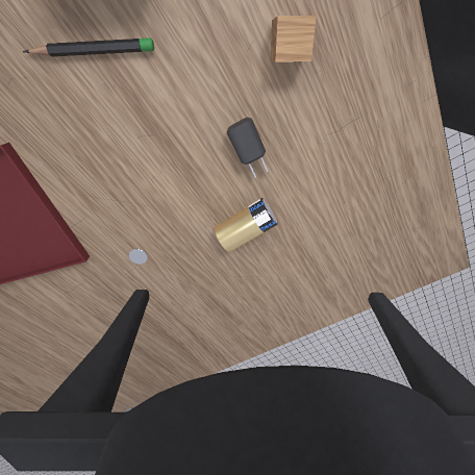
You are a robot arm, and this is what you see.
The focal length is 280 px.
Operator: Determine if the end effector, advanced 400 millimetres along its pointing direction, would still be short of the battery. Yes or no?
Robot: No
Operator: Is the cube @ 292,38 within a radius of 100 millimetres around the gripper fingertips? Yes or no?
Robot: No
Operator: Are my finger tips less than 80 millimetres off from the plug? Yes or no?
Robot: No
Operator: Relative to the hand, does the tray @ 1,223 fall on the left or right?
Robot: Left.
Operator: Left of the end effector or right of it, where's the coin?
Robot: My answer: left.
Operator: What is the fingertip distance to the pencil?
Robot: 241 millimetres from the fingertips.
